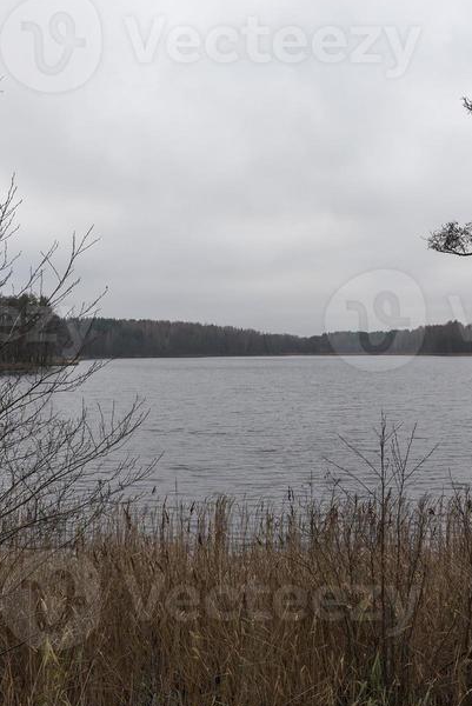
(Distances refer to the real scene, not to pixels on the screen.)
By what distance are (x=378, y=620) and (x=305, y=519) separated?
17.0ft

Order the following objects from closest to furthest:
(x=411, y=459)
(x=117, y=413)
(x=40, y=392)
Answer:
(x=40, y=392) → (x=411, y=459) → (x=117, y=413)

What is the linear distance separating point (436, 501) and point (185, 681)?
29.0 feet

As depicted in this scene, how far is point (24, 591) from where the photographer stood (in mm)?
5239

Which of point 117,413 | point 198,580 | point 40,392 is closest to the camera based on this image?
point 40,392

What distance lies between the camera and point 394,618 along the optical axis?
468 cm

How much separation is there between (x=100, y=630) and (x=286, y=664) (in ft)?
4.38

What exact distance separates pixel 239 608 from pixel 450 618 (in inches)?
53.2

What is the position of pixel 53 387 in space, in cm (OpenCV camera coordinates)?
(-100, 19, 434)

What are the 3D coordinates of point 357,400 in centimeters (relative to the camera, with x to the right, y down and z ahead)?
(766, 302, 4876)

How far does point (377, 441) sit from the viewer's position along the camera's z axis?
80.9 ft

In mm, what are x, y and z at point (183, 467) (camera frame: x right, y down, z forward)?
(-1428, 3132, 21342)

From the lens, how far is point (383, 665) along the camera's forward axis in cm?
446

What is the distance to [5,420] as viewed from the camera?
4365mm

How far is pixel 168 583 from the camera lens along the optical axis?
235 inches

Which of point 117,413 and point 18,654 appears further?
point 117,413

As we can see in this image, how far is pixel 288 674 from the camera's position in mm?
4582

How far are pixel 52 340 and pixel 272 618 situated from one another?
2247mm

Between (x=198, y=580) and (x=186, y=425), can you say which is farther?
(x=186, y=425)

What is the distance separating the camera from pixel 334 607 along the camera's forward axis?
484 centimetres

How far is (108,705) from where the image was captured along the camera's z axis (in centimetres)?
479

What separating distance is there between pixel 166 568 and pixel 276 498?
9.55 metres

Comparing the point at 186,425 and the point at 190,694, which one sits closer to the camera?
the point at 190,694
